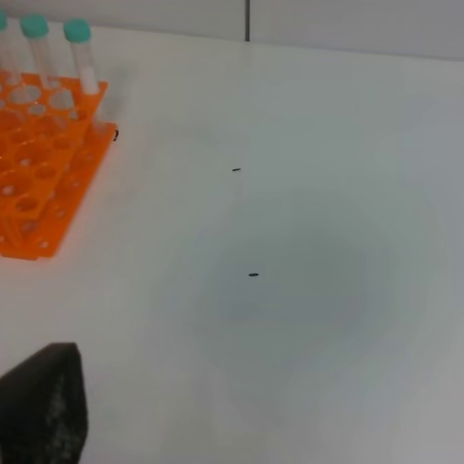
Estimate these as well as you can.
> Is a rack in the frame?
yes
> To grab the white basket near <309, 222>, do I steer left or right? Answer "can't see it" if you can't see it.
can't see it
